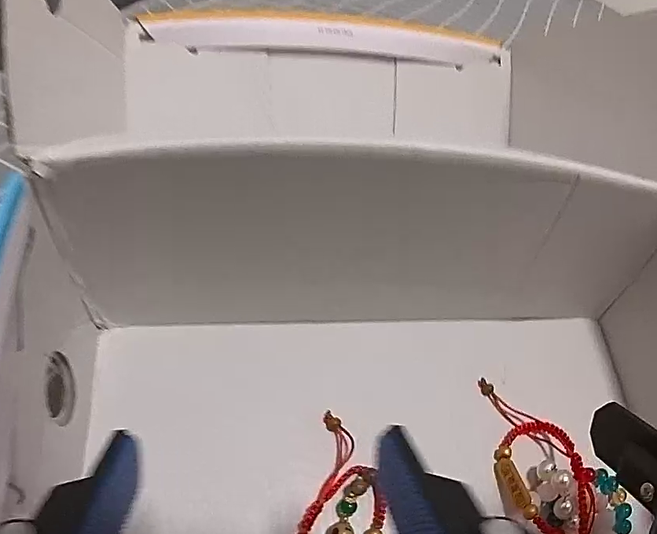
- What depth would a depth sensor at the camera report for the surface at x=199, y=457?
- That's 21.0 cm.
- Camera-to-open white cardboard box seen at x=339, y=232 range?
- I'd say 21.2 cm.
- What's the depth to the surface at x=38, y=145?
- Close to 16.7 cm.
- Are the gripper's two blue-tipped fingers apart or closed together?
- Apart
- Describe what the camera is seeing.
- The view looks into a white cardboard container with a plain white floor and a round hole in its left side. Braided cord jewellery with beads lies near the bottom of the view, some of it in the lower right corner. Two dark gripper fingers with blue tips reach in from the bottom edge.
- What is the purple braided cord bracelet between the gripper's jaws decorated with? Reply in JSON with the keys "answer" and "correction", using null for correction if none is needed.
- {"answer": "beads, including a green one", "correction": "the bracelet's cord is red, not purple"}
